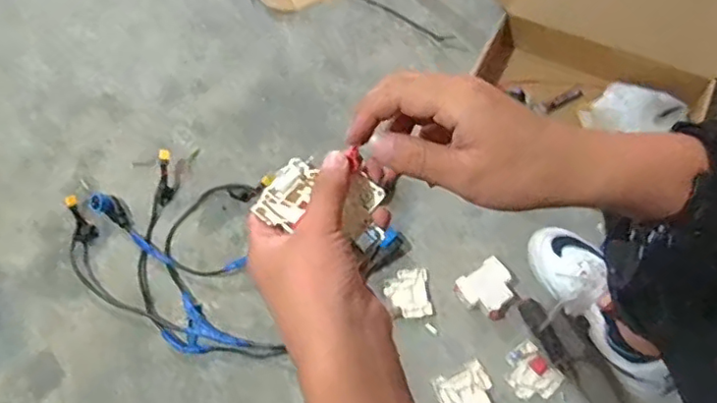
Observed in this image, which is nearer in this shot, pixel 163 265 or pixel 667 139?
pixel 667 139

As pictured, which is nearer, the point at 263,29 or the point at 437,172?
the point at 437,172

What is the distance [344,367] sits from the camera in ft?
1.045

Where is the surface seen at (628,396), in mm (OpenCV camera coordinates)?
(380, 275, 848)

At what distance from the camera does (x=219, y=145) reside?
1.094 m

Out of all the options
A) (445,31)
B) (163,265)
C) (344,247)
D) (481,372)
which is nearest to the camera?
(344,247)

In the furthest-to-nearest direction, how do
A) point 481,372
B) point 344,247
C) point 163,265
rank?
point 163,265 → point 481,372 → point 344,247

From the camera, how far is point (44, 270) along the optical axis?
1018mm

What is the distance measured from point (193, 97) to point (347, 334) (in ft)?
3.008

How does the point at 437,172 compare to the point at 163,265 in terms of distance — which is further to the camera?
the point at 163,265

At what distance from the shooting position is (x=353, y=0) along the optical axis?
3.934 ft

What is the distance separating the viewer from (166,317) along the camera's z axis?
950mm

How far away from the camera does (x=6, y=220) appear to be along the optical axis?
3.491 feet

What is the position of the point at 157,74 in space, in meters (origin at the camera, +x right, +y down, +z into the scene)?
(-0.393, -0.249, 1.185)

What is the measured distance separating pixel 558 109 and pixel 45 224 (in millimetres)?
923

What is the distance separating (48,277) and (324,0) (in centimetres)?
71.6

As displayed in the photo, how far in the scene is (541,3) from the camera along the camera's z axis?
104.9 cm

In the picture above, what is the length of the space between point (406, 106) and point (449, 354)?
63.3cm

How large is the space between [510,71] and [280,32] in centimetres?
45.3

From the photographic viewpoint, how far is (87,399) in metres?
0.934

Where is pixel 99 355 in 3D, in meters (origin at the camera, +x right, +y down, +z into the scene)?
(-0.403, 0.239, 0.947)

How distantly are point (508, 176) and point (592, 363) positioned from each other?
0.640 meters

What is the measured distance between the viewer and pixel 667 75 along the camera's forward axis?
3.313 ft
